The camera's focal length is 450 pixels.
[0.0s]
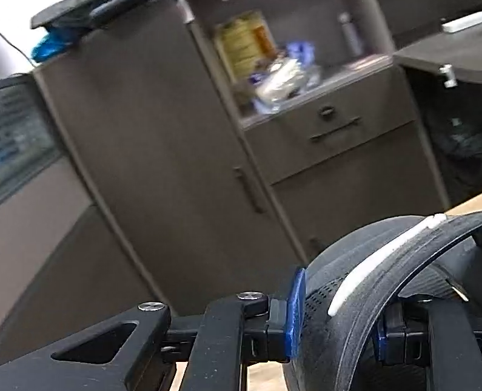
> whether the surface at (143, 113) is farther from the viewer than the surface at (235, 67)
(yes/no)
no
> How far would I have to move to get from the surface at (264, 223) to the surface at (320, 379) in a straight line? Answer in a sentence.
I get 101.3 cm.
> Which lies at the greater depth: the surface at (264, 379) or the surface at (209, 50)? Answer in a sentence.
It's the surface at (209, 50).
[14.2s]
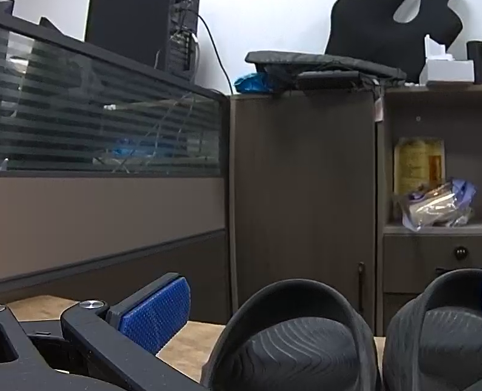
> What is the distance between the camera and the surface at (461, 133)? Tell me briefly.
123.2 cm or so.
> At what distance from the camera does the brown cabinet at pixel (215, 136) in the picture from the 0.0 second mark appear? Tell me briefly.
Estimated at 105.0 cm.
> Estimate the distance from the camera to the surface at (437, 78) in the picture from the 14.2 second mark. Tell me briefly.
Maybe 98.4 cm.
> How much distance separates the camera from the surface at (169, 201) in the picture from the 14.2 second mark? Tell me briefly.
Looks like 100.4 cm.
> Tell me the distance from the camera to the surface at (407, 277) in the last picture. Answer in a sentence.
It's 105.3 cm away.
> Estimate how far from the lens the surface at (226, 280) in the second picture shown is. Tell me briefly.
Close to 125.0 cm.
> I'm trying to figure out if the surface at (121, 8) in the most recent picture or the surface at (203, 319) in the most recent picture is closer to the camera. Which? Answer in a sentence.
The surface at (203, 319) in the most recent picture is in front.
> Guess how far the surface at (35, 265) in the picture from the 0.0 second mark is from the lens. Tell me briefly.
78.2 cm.
